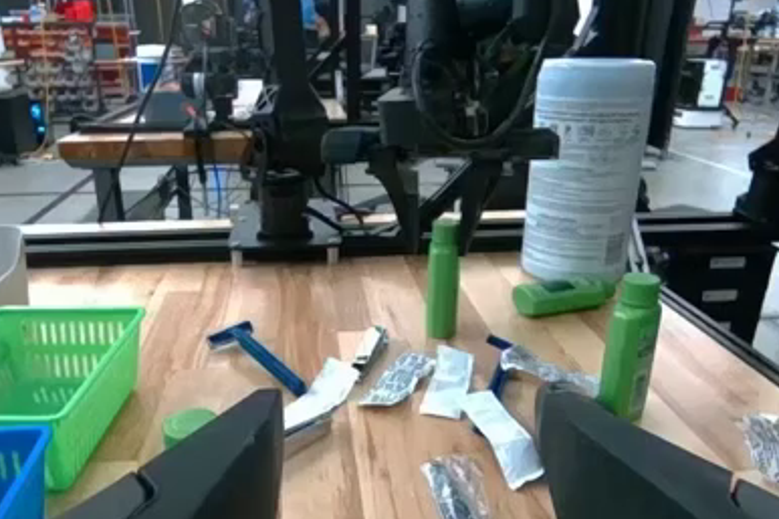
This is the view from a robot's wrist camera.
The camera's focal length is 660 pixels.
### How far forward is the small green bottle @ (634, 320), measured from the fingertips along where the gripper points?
About 28.0 cm.

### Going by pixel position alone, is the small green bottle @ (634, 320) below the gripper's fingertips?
Nope.

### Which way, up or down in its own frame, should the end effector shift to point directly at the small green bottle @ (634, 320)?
Down.

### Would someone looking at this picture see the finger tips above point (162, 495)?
Yep.

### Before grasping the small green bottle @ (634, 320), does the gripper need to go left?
Nope.

